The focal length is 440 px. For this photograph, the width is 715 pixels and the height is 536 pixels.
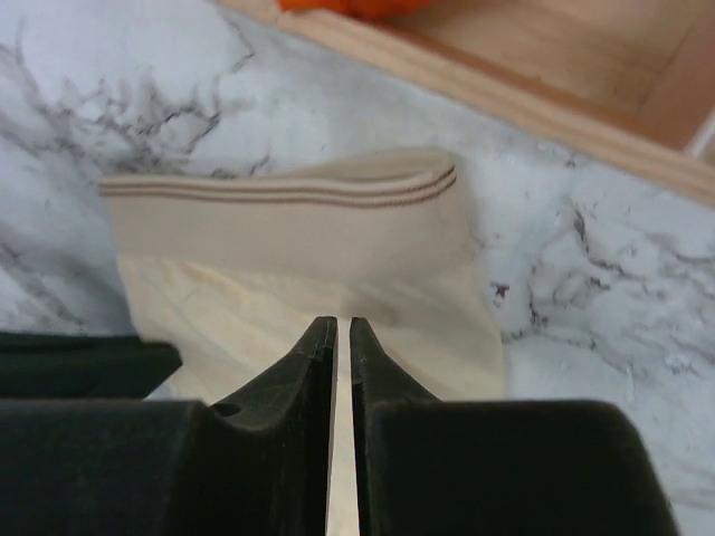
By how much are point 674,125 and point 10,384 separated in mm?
216

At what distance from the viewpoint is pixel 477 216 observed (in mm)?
145

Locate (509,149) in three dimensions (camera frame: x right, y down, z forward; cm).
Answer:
(4.5, -3.7, 13.3)

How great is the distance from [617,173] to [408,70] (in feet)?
0.253

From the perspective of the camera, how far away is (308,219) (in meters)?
0.157

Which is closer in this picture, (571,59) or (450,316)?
(571,59)

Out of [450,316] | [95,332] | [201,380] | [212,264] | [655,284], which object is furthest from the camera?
[95,332]

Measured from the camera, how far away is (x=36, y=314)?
10.06 inches

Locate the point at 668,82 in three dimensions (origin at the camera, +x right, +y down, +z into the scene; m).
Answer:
(0.073, -0.045, 0.102)

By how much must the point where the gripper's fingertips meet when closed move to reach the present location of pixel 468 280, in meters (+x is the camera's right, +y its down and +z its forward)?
(0.043, -0.016, 0.004)

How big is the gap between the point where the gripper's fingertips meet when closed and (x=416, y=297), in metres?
0.030

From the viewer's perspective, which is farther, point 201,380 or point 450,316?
point 201,380

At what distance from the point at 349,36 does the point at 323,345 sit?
0.248ft

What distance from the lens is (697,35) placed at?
99 mm

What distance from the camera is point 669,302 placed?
0.137 metres

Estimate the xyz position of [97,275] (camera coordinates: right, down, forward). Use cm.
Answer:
(-13.5, 0.2, 22.2)

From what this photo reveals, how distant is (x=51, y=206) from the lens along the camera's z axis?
21.1cm

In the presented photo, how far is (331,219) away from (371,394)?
3.28 inches

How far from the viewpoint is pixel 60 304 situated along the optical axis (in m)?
0.243

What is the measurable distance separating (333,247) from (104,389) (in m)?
0.124

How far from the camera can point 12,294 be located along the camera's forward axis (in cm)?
25.4

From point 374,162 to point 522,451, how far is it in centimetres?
12.5

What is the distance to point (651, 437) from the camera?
160mm

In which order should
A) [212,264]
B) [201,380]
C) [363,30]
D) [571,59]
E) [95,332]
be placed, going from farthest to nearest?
1. [95,332]
2. [201,380]
3. [212,264]
4. [571,59]
5. [363,30]

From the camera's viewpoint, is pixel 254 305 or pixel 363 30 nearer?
pixel 363 30

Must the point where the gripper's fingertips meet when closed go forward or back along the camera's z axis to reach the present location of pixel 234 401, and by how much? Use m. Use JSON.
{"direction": "back", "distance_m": 0.070}

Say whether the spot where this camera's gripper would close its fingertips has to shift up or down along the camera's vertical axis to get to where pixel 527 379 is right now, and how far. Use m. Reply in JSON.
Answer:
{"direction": "down", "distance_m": 0.022}
